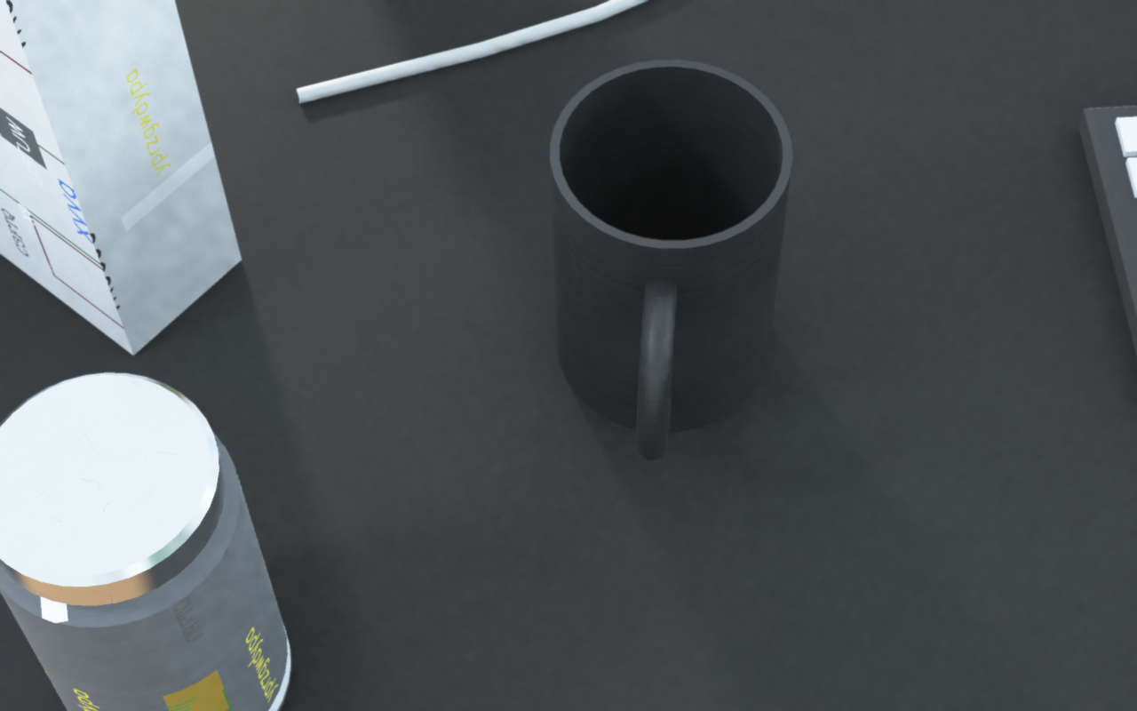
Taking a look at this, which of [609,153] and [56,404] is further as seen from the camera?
[609,153]

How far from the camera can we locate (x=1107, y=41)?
0.776 metres

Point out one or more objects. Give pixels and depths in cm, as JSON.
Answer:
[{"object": "jar", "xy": [135, 553], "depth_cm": 50.9}]

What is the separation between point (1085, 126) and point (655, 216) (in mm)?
172

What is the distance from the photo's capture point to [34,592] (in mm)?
517

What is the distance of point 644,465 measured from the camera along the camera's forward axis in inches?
26.54

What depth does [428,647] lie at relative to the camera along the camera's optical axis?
0.638m

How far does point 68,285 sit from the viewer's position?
2.284ft

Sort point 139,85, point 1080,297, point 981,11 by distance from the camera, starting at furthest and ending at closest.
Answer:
point 981,11
point 1080,297
point 139,85

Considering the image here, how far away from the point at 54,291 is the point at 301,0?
0.539 feet

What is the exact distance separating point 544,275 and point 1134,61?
0.818 feet

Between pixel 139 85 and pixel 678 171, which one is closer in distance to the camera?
pixel 139 85

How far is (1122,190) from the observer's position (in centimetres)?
71.8

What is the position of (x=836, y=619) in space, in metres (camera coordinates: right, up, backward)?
(0.087, -0.085, -0.642)

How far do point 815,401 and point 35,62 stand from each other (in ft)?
0.930

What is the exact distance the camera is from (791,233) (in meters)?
0.727

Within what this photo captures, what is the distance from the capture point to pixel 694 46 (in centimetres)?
77.8

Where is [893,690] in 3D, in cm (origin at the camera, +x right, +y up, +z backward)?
(10.3, -10.6, -62.8)
